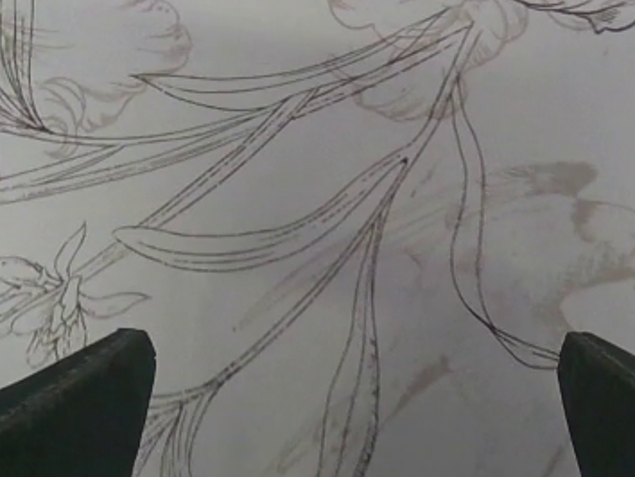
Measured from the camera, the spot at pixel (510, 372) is 0.164 m away.
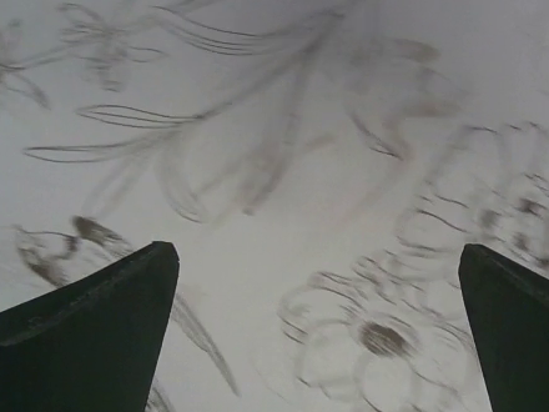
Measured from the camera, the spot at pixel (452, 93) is 0.211 m away.
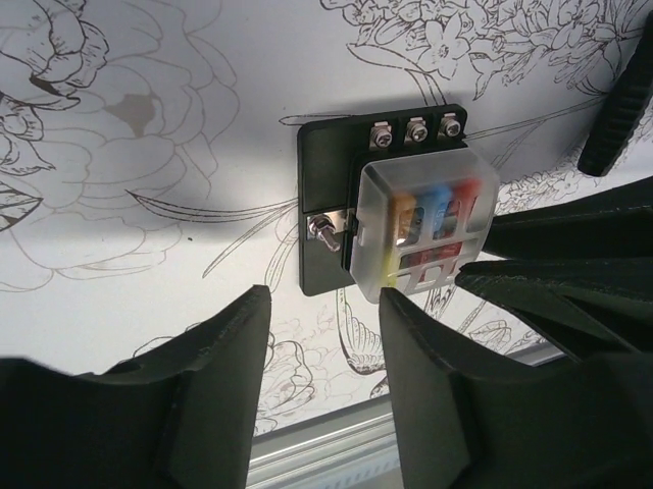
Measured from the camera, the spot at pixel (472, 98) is 0.162 m away.
